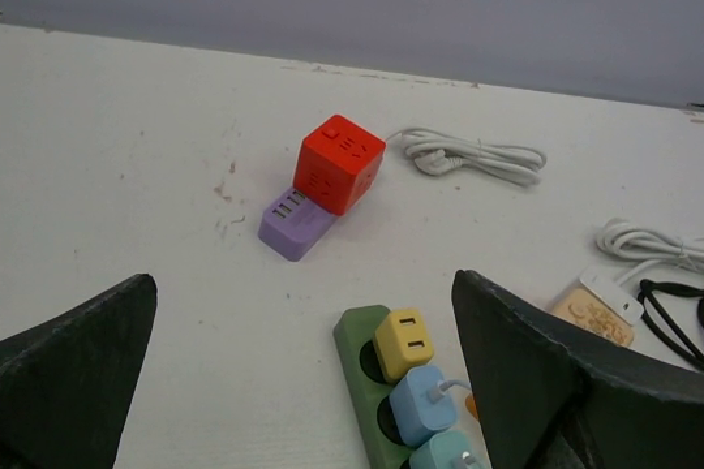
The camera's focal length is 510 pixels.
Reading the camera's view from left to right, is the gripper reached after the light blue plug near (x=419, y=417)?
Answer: No
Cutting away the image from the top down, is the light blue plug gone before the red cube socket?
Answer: No
